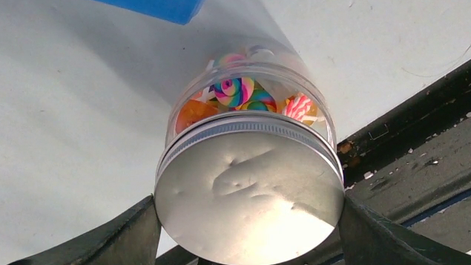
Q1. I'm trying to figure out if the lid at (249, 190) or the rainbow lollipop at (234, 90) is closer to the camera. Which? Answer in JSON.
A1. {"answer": "lid"}

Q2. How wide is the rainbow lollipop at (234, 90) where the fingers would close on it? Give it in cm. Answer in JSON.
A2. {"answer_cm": 1.9}

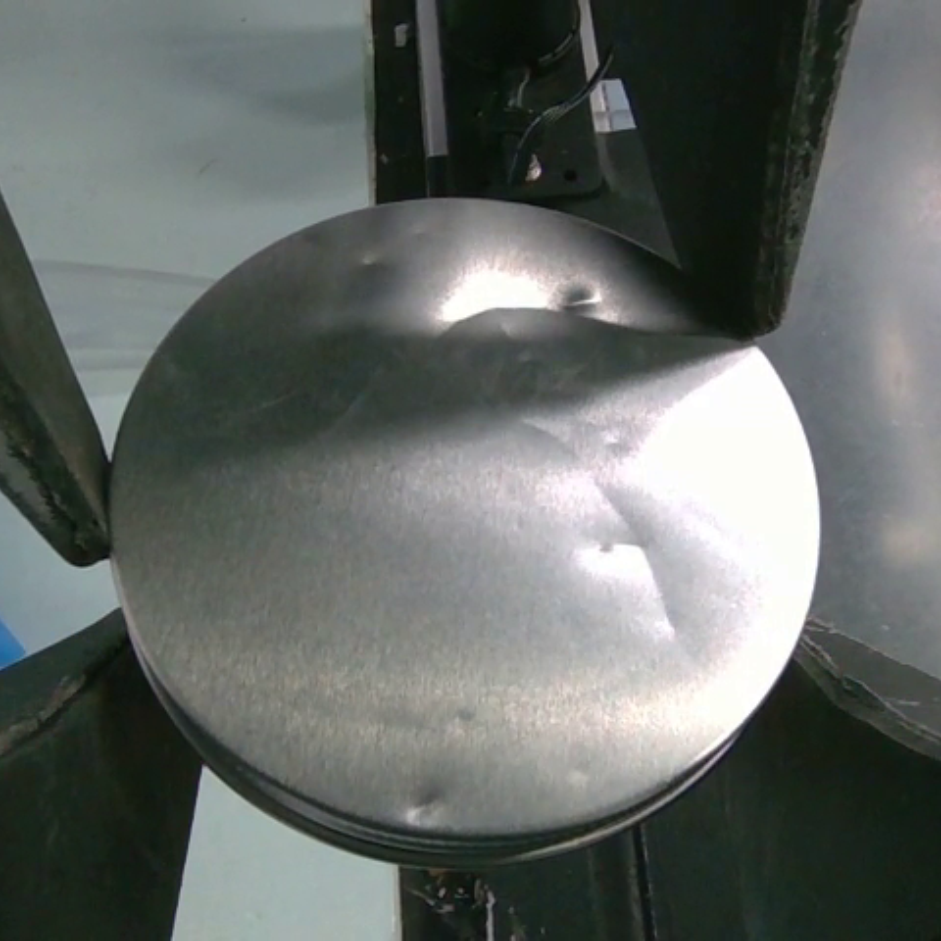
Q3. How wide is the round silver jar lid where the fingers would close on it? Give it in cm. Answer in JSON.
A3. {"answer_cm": 7.9}

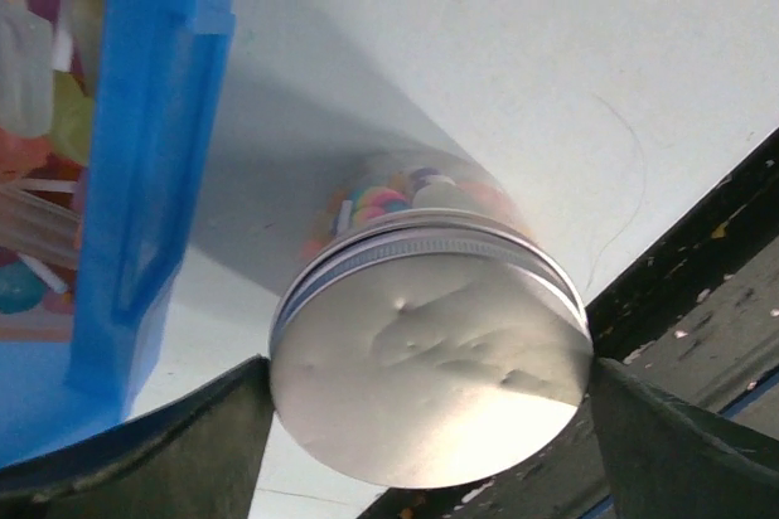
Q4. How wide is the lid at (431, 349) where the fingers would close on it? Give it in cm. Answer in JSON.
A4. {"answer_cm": 7.9}

